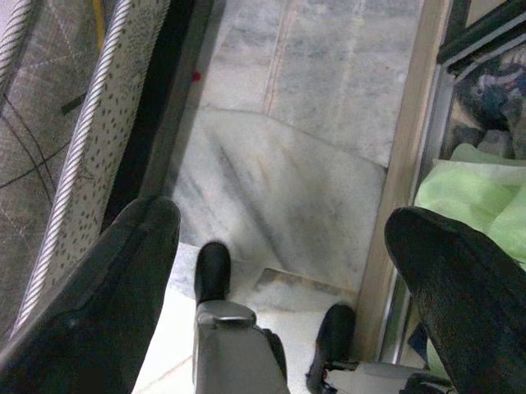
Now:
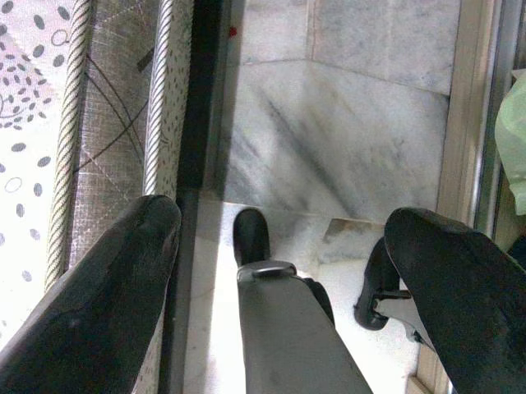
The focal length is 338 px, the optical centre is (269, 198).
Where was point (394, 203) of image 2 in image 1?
[325, 262]
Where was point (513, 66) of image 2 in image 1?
[439, 155]
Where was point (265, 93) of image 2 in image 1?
[218, 138]
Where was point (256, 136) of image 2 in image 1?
[202, 177]
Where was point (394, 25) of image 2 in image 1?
[345, 98]
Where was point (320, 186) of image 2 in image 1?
[258, 235]
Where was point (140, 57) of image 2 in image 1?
[66, 102]
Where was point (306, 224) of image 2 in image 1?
[239, 270]
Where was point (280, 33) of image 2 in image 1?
[241, 86]
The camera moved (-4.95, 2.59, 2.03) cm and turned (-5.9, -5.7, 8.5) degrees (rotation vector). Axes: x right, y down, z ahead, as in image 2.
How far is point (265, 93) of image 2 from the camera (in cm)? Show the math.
In image 1: (218, 138)
Lens distortion: small
Without the rotation = (218, 138) rotated by (5.9, 5.7, -8.5) degrees = (240, 108)
Shift in x = 240 - 265 = -25 px
Pixels from centre = 240 - 269 = -29 px
Depth = (focal length · move right - pixels from centre · move ahead) / shift = (338 · (-4.95) - (-29) · 2.03) / (-25) = (-1673.1 - (-58.87)) / (-25) = -1614.23 / (-25) = 64.6 cm
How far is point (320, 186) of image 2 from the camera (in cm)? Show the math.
In image 1: (258, 235)
Lens distortion: small
Without the rotation = (258, 235) rotated by (5.9, 5.7, -8.5) degrees = (295, 199)
Shift in x = 295 - 320 = -25 px
Pixels from centre = 295 - 269 = 26 px
Depth = (focal length · move right - pixels from centre · move ahead) / shift = (338 · (-4.95) - 26 · 2.03) / (-25) = (-1673.1 - 52.78) / (-25) = -1725.88 / (-25) = 69.0 cm
